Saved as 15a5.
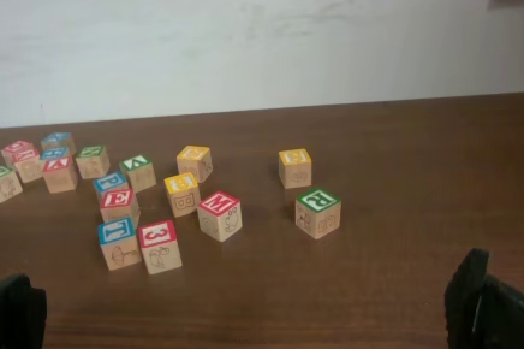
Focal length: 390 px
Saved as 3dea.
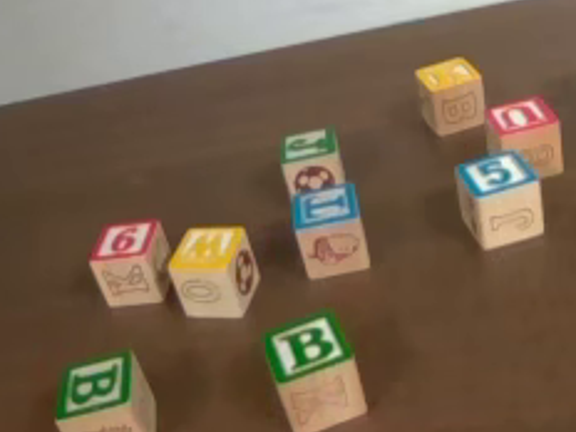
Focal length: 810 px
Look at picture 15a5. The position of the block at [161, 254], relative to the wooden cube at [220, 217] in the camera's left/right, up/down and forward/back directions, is 50 millimeters to the left, 28 millimeters down and 21 millimeters back.
